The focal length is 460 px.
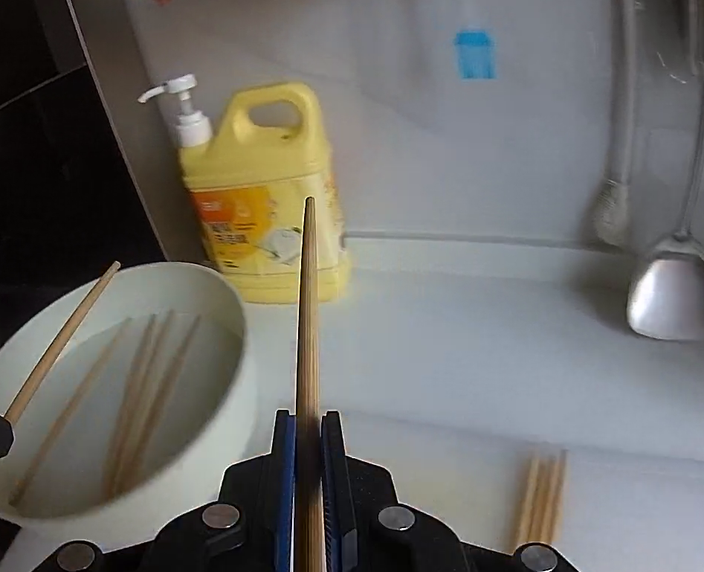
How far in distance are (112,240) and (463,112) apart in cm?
41.1

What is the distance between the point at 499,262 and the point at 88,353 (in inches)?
17.36

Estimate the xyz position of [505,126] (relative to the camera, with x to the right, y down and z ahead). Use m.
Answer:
(0.142, -0.146, 0.385)

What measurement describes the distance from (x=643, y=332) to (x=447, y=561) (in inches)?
15.25

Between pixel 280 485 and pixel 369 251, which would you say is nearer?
pixel 280 485

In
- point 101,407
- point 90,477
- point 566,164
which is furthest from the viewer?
point 566,164

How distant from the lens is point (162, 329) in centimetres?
43.0

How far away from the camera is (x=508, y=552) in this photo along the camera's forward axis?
0.761 ft

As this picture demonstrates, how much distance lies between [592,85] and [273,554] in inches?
16.33

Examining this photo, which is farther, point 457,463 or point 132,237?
point 132,237

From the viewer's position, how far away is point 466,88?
37.4cm

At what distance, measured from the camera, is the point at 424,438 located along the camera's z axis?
0.31m

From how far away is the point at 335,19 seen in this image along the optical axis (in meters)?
0.36

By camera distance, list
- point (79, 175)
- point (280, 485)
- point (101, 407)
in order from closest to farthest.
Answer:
point (280, 485), point (101, 407), point (79, 175)

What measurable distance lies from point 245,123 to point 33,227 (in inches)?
14.75

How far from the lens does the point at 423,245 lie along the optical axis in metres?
0.47

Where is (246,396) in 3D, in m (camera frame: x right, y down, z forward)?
(-0.074, 0.077, 0.309)

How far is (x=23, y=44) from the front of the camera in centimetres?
34.5

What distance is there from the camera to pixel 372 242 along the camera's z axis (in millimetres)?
487

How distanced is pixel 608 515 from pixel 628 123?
12.36 inches

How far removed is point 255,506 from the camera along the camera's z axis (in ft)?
0.26

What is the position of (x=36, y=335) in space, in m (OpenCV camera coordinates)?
(-0.328, 0.047, 0.395)
